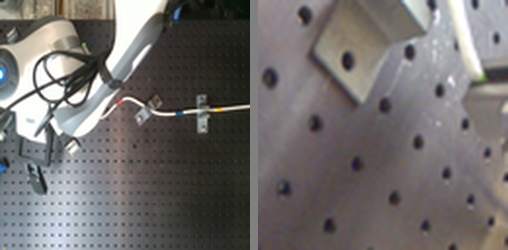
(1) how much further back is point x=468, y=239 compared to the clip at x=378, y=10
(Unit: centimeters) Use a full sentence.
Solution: Compared with the clip at x=378, y=10, point x=468, y=239 is farther from the lens by 5.1 cm.
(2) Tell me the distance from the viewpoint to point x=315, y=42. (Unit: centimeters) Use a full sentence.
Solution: Point x=315, y=42 sits 13.1 cm from the camera.
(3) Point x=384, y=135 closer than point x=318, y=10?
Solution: No.
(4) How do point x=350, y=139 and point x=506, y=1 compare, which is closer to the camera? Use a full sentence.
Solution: Looking at point x=350, y=139 and point x=506, y=1, the camera sits closer to point x=350, y=139.
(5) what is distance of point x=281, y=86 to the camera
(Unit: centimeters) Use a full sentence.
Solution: The photo places point x=281, y=86 at a depth of 12.7 cm.
